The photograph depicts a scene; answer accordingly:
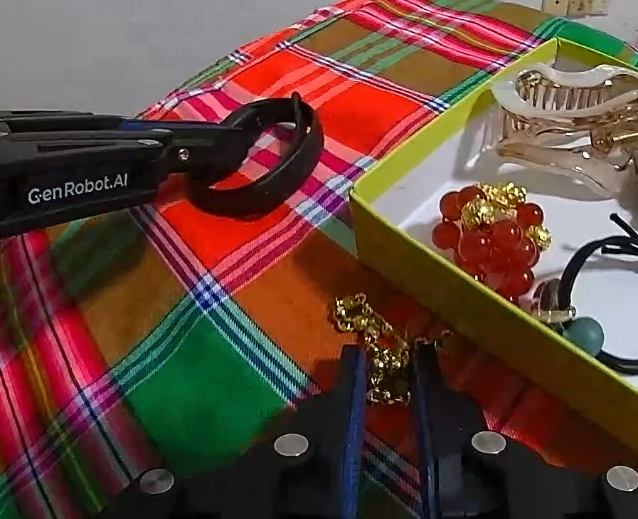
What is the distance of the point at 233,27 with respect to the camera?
700 mm

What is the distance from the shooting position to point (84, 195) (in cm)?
10.3

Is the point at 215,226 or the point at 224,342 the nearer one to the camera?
the point at 224,342

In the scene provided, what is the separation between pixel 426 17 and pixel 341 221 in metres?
0.192

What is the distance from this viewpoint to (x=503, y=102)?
13.6cm

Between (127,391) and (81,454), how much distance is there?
0.098ft

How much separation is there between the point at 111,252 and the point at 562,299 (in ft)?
0.564

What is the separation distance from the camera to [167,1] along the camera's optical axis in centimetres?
62.2

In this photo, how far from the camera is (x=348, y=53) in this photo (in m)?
0.243

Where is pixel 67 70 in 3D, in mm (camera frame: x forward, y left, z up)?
(639, 465, 326)

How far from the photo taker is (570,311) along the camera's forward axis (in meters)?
0.107

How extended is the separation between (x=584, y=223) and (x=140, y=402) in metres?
0.170

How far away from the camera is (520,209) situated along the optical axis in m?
0.135

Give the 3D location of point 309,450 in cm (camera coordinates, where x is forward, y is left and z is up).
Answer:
(7.7, 0.3, -3.6)

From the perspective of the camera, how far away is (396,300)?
0.453 feet

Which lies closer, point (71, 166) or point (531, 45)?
point (71, 166)

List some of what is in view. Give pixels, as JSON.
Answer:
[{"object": "gold chain", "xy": [370, 331]}, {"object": "black hair tie", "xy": [636, 299]}, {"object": "red bead bracelet", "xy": [491, 238]}]

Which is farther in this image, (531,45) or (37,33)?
(37,33)
